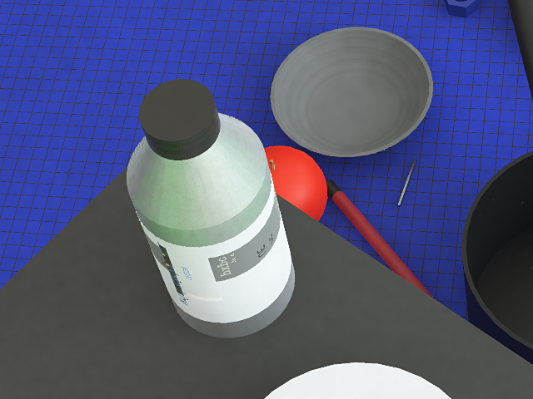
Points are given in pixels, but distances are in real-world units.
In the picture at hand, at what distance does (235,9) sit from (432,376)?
62.6 centimetres

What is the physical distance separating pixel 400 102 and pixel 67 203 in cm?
27.3

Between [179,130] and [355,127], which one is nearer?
[179,130]

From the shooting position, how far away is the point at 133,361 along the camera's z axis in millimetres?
641

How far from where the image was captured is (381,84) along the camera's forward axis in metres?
1.12

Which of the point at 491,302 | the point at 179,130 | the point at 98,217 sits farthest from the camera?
the point at 491,302

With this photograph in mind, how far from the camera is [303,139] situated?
1082mm

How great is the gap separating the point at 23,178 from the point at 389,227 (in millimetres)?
297

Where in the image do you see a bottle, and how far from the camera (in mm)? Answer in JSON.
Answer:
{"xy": [210, 212], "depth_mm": 559}

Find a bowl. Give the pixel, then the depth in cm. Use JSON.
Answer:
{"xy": [351, 91], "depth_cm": 111.6}

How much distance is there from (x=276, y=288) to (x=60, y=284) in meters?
0.11

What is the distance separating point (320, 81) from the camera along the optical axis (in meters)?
1.12

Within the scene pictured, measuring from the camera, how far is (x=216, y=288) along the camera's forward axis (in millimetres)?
602

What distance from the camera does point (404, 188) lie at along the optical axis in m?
1.06

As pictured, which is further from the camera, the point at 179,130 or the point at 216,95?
the point at 216,95

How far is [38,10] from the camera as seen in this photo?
3.994 feet

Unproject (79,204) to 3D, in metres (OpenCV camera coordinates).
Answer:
(-0.146, 0.004, 1.099)

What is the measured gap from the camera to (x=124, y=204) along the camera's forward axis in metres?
0.69

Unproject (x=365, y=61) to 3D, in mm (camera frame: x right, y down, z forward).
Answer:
(79, -110, 1124)
